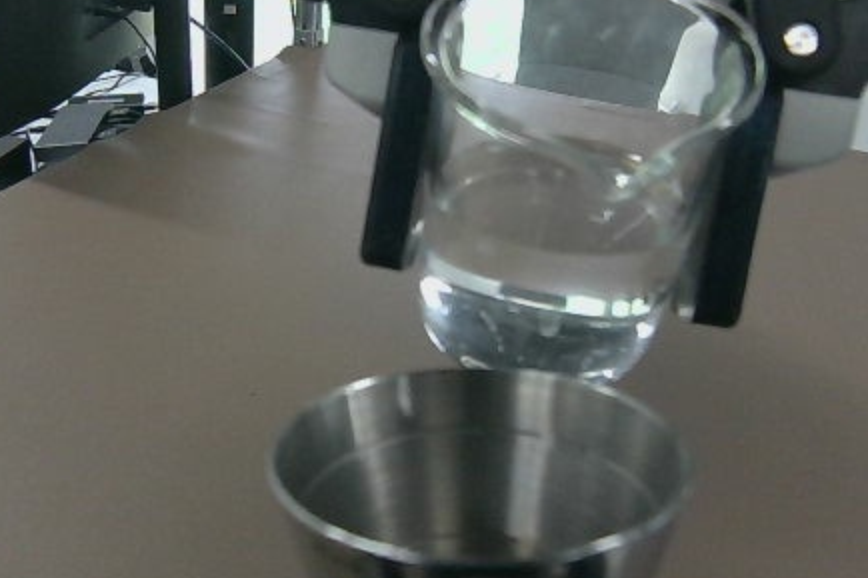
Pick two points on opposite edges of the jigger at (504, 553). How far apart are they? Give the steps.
Physical span: about 3.5 cm
Endpoints: (303, 553), (659, 553)
Apparent span = 659 - 303 = 356 px
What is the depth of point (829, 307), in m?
0.779
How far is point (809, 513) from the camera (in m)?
0.548
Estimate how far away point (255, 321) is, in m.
0.683
